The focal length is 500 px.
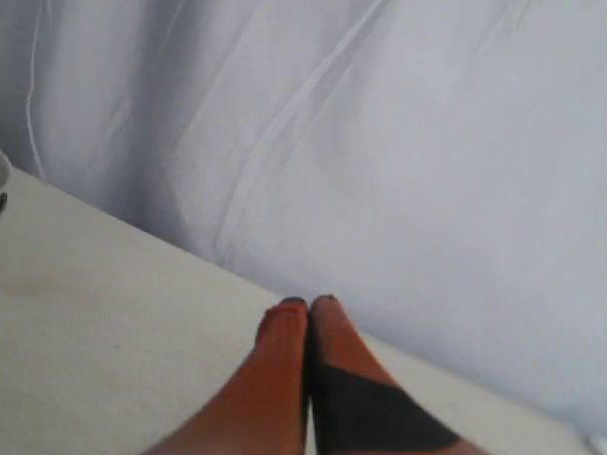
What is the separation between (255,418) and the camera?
7.0cm

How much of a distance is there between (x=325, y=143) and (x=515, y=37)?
11.34 inches

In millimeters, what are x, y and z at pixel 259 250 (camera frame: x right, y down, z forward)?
(-69, 36, 783)

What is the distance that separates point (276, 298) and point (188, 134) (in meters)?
0.28

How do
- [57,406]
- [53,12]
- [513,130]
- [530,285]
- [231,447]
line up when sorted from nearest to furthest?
[231,447], [57,406], [53,12], [513,130], [530,285]

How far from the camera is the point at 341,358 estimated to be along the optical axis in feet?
0.29

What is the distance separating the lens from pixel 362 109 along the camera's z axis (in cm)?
69.3

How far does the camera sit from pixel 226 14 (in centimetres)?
62.7

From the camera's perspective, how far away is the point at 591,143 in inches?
28.59

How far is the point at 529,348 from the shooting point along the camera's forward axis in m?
0.90

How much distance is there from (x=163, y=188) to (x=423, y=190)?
15.28 inches

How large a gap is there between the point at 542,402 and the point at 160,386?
0.77m

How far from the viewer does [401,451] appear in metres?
0.06

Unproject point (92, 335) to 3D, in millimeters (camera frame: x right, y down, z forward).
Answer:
(-205, 104, 495)

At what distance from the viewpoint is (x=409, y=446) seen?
0.208ft

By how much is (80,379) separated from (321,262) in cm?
42.6

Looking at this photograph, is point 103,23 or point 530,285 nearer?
point 103,23

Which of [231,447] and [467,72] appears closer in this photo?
[231,447]

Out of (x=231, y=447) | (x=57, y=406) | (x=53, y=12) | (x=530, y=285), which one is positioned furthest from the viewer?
(x=530, y=285)

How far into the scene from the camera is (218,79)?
2.176 feet

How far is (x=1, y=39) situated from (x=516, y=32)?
66.7cm

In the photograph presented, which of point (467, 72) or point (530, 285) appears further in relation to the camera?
point (530, 285)

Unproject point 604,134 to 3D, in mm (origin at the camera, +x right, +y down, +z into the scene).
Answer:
(435, -134, 721)
